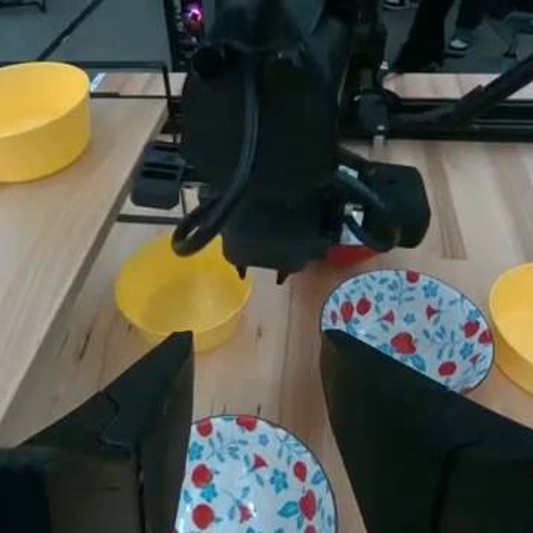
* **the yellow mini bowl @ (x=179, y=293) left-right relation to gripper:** left
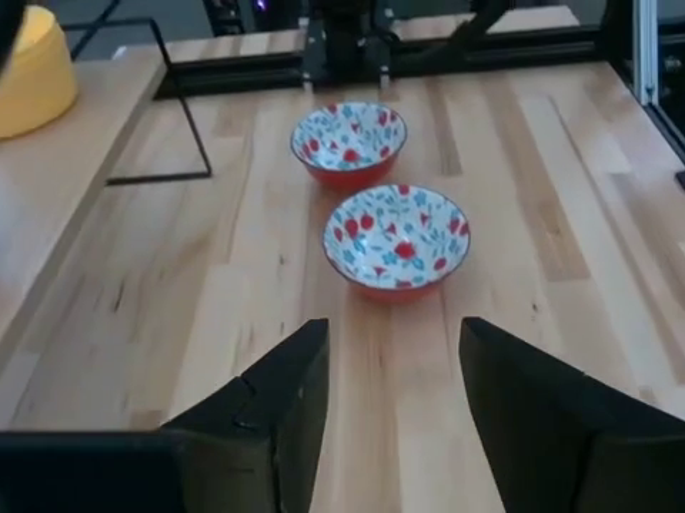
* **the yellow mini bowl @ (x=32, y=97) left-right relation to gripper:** left
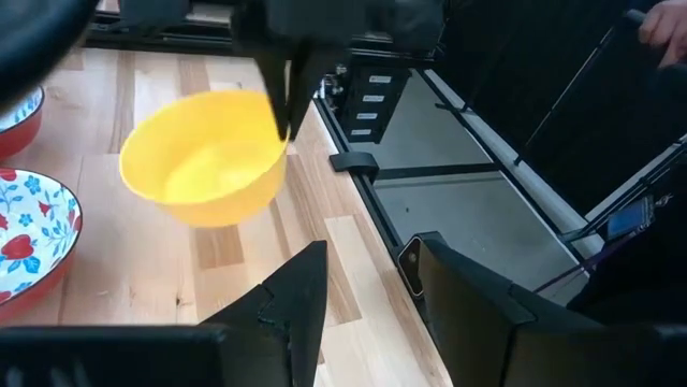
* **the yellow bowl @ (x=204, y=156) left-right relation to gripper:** left
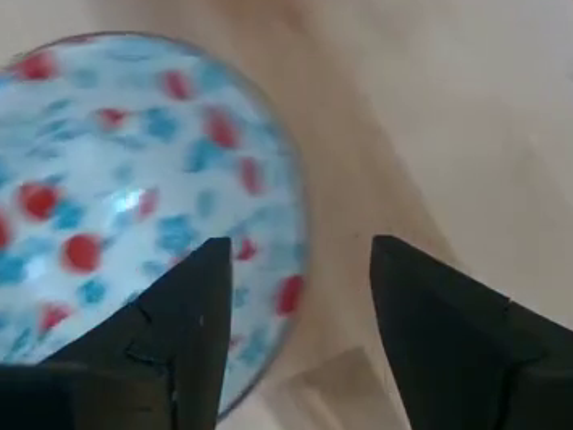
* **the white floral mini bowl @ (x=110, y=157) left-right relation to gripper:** left
